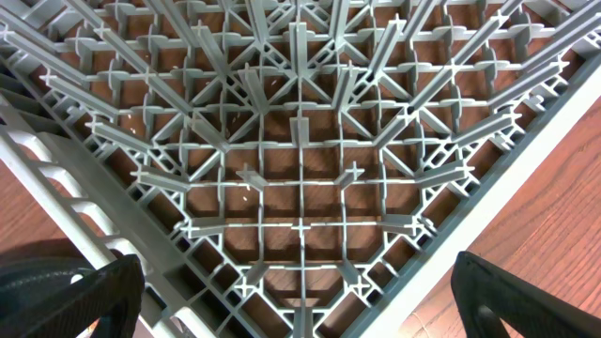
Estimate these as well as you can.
For this image, determine the depth of the spot at x=251, y=306. (Unit: mm) 282
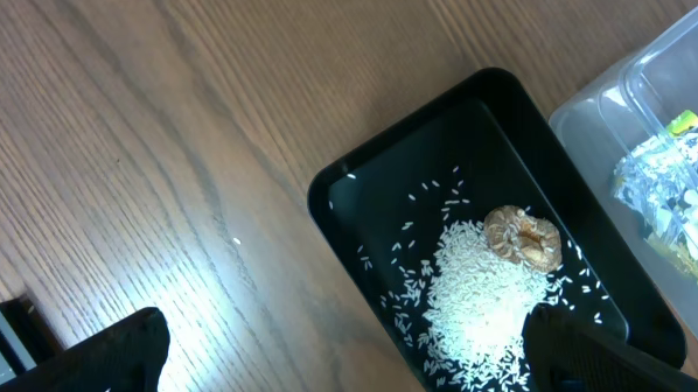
For this image, determine the depth of the spot at x=215, y=159. (Unit: mm) 293
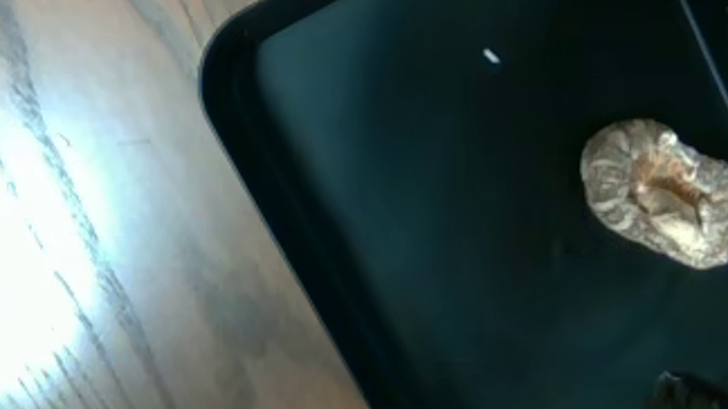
For this image, determine the depth of the spot at x=628, y=97. (Unit: mm) 287
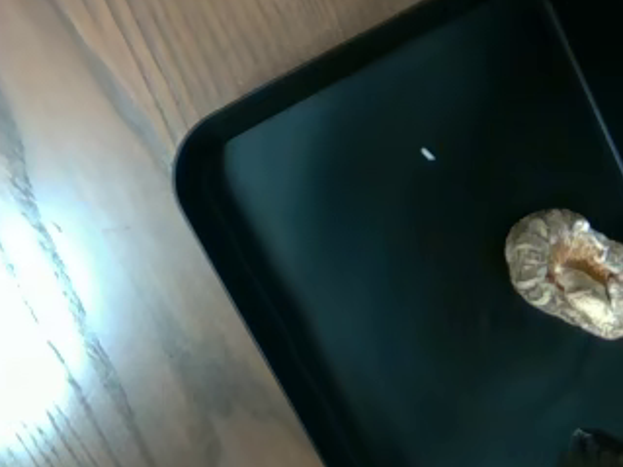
For this image, determine the depth of the spot at x=225, y=202. (Unit: mm) 270
